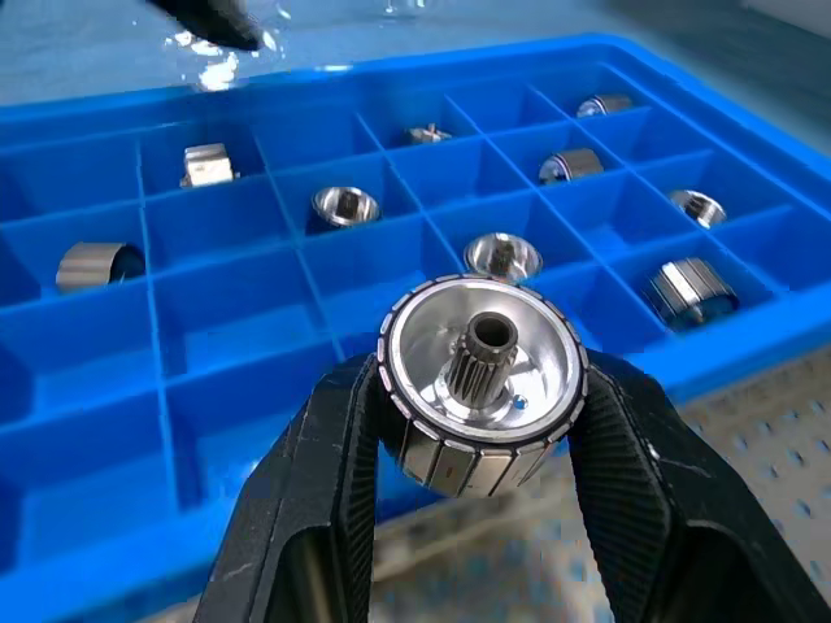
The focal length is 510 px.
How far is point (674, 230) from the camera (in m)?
0.220
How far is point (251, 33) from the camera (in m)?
0.140
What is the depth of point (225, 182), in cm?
20.6
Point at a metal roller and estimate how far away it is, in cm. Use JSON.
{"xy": [483, 362], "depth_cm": 8.1}
